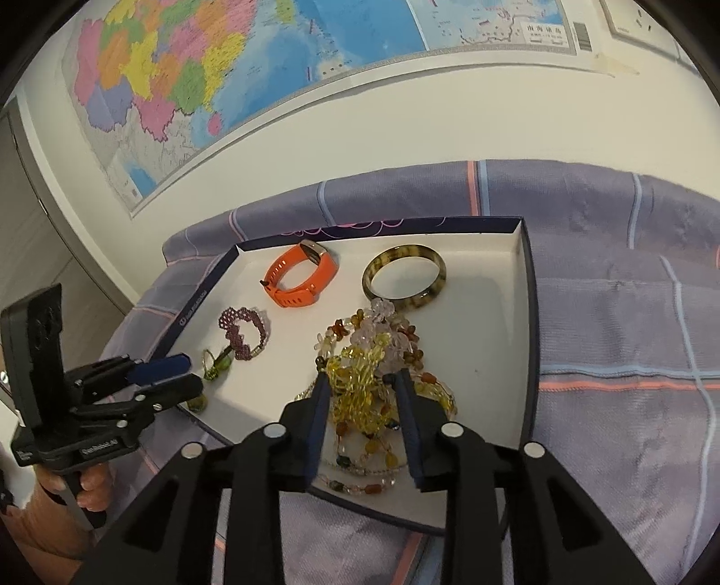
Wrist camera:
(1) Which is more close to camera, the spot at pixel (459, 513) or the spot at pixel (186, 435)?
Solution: spot at pixel (459, 513)
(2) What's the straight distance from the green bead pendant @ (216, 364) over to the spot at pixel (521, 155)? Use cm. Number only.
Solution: 32.7
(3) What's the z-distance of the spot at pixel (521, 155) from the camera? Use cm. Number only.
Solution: 19.3
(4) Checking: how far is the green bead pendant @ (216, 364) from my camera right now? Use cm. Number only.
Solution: 20.4
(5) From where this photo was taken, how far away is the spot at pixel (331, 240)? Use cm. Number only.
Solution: 24.1
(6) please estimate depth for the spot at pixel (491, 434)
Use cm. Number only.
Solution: 11.3
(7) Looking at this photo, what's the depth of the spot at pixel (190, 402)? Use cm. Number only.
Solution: 18.4
